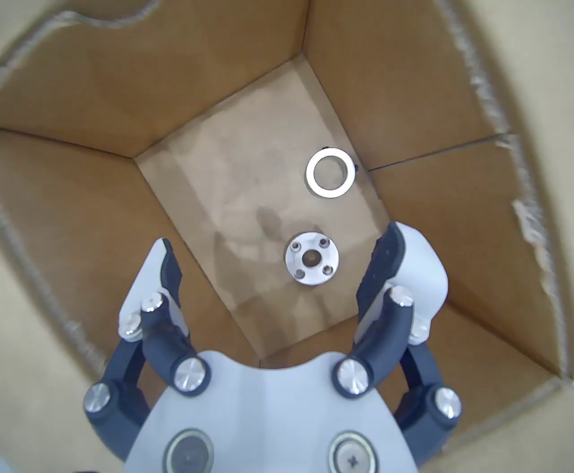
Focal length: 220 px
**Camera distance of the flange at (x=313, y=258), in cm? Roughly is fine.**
23 centimeters

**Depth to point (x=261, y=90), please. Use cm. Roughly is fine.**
22 centimeters

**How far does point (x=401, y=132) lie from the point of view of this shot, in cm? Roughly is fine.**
15 centimeters

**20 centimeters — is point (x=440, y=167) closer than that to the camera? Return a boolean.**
True

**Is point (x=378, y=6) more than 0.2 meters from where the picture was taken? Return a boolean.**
False

